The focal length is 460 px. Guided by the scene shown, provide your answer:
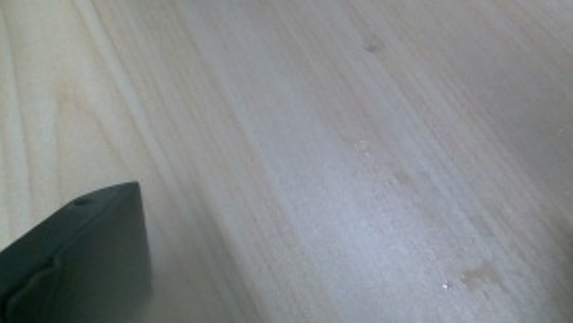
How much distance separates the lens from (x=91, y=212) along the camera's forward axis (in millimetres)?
74

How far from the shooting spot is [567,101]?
0.362 ft

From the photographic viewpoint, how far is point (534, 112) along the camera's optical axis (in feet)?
0.360

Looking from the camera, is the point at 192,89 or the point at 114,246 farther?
the point at 192,89

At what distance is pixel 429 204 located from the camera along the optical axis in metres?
0.101

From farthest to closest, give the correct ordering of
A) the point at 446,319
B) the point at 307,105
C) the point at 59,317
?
the point at 307,105 > the point at 446,319 > the point at 59,317

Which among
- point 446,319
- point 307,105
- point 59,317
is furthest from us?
point 307,105

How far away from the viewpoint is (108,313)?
0.076 m

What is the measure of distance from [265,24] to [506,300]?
9.4 centimetres

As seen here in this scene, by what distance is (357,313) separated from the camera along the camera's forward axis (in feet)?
0.299

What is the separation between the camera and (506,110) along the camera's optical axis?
111mm

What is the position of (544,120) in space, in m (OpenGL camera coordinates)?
(0.064, 0.010, -0.108)

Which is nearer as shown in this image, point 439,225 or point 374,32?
point 439,225

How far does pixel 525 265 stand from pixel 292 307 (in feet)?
0.165

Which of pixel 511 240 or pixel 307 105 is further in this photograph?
pixel 307 105

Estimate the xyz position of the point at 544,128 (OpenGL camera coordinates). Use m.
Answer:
(0.064, 0.008, -0.107)

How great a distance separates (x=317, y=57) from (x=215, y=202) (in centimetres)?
4.8

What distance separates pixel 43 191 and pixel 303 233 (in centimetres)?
6.1

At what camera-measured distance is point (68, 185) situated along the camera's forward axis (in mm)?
111

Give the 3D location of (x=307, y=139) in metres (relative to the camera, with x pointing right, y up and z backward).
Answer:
(0.005, 0.005, -0.111)

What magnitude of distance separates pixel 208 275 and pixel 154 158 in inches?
1.28

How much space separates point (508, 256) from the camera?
9.3 centimetres
